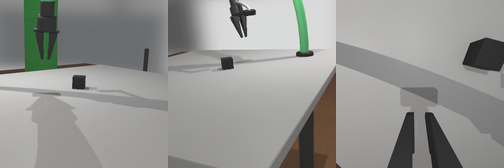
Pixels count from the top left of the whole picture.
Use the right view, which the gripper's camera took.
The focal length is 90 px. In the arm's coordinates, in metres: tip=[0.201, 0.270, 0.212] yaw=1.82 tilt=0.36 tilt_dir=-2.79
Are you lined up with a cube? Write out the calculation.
Cube: pixel (487, 54)
Spot straight below the gripper: (417, 87)
Error right in the image ≈ 0.125 m
Error up in the image ≈ 0.080 m
Image right, in the arm's axes = (cos(yaw), sin(yaw)) = (cos(1.82), sin(1.82)) = (-0.247, 0.969)
Image up, in the arm's axes = (-sin(yaw), cos(yaw)) = (-0.969, -0.247)
Move = error right × image right + error up × image up = 0.125 × (-0.247, 0.969) + 0.080 × (-0.969, -0.247) = (-0.108, 0.101) m
Target = tip + move = (0.201, 0.270) + (-0.108, 0.101) = (0.093, 0.371) m
Distance to move = √((-0.108)² + 0.101²) = 0.148 m
Lined up (within 0.02 m)? 0.148 ≥ 0.02, so no
